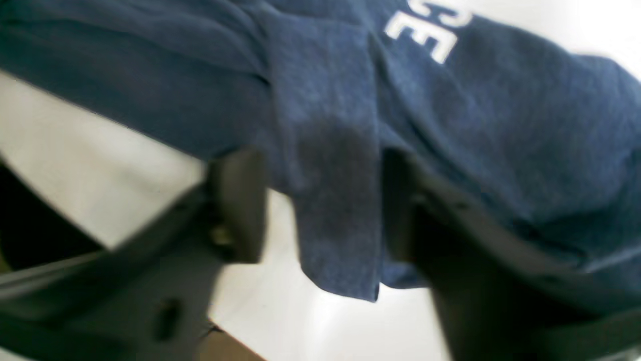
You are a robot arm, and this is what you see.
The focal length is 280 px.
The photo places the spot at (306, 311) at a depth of 193 millimeters.
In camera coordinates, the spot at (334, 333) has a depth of 189 millimeters.
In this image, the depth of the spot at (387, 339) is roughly 183 millimeters.
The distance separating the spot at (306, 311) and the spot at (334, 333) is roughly 24 millimeters.
